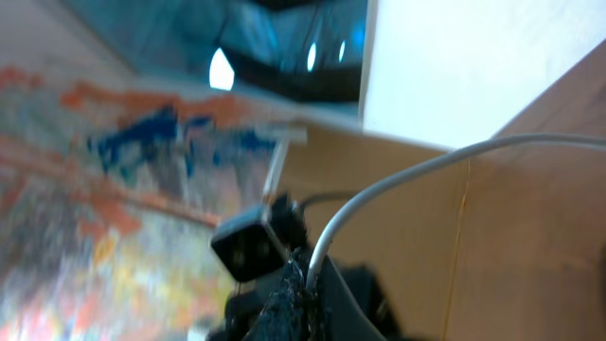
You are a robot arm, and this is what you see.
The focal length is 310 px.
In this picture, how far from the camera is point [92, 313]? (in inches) 38.5 inches
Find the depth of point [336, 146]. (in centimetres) 103.8 centimetres
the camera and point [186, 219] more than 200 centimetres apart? no
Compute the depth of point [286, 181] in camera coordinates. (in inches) 40.4 inches
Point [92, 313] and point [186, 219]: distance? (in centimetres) 41.1 centimetres
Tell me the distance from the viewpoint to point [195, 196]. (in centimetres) 105.7 centimetres
